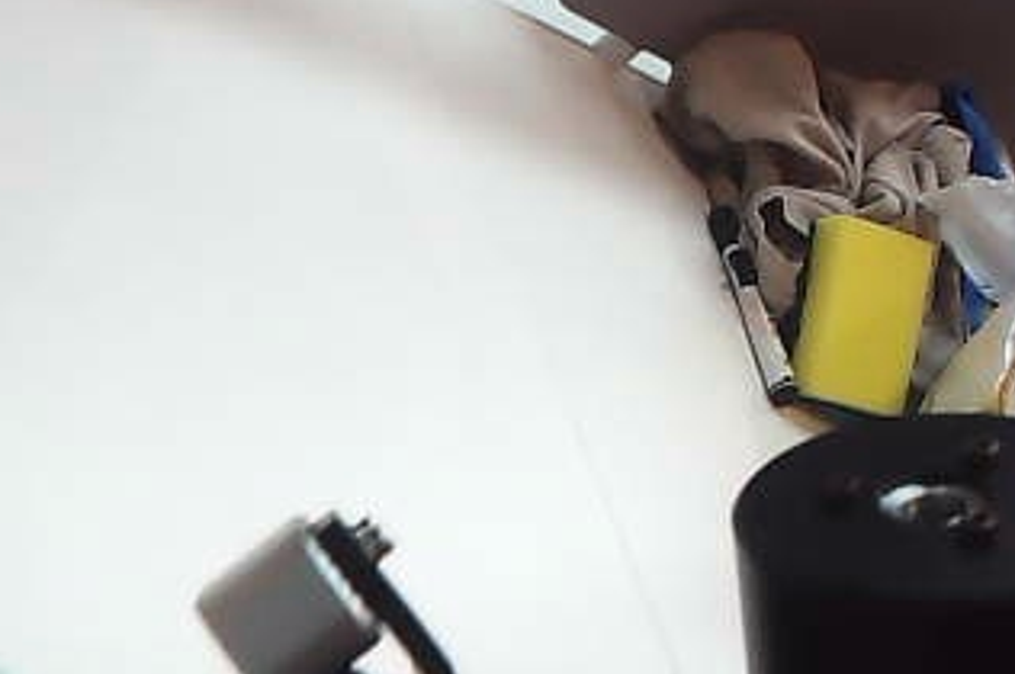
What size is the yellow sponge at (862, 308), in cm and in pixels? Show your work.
True size ≈ 10.2 cm
Endpoints: (843, 402), (879, 226)
Size in pixels = √((879 − 843)² + (402 − 226)²) = 180 px
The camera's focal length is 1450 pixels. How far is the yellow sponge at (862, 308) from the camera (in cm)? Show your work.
Depth = focal length × true size ÷ size in pixels = 1450 × 10.2 ÷ 180 = 82.2 cm
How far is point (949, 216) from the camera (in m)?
0.865
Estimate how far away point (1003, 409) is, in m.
0.776
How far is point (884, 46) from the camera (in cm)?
93.9
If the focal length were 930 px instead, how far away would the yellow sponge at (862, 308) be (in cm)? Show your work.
Depth = focal length × true size ÷ size in pixels = 930 × 10.2 ÷ 180 = 52.7 cm
